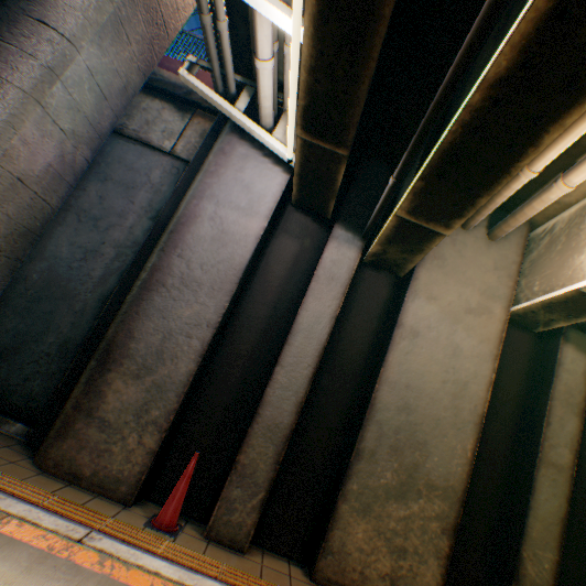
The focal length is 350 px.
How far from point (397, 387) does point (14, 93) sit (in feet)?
18.2

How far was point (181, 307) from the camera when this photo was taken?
190 inches

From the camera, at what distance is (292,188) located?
582 cm

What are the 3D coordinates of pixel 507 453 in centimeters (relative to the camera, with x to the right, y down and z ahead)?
(308, 230, 481)

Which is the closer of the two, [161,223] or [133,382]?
[133,382]

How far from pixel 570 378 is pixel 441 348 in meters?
1.92

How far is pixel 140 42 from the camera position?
5.17 m

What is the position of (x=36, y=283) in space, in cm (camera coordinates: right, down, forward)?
(-393, -14, 572)

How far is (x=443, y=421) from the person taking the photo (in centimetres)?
456

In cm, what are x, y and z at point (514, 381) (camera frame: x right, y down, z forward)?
(337, 134, 509)

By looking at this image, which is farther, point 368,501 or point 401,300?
point 401,300

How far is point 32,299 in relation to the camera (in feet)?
18.5

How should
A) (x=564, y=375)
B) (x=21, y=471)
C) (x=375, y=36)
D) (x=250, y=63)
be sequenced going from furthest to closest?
(x=250, y=63) > (x=564, y=375) > (x=21, y=471) > (x=375, y=36)

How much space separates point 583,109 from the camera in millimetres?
2145

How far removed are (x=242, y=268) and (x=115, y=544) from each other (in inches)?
130

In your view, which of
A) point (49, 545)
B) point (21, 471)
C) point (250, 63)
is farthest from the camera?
point (250, 63)

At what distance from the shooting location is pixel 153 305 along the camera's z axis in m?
4.83

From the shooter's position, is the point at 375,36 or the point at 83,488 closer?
the point at 375,36

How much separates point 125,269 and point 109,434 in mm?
2601

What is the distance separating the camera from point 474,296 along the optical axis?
5.06 meters

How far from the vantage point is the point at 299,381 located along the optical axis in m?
4.62

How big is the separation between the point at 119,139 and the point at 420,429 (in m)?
6.81

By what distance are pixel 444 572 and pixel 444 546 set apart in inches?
10.6
